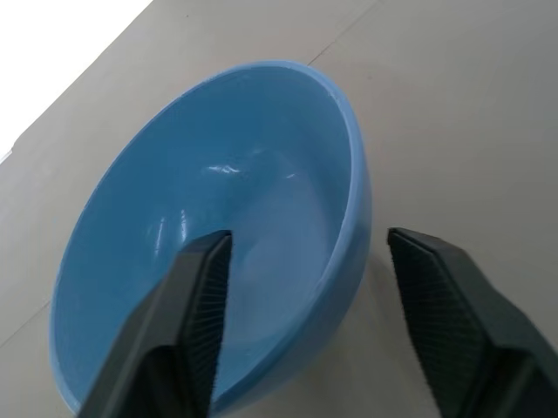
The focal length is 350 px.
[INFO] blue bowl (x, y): [272, 235]
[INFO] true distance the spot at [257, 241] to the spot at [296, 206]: 1.0 inches.
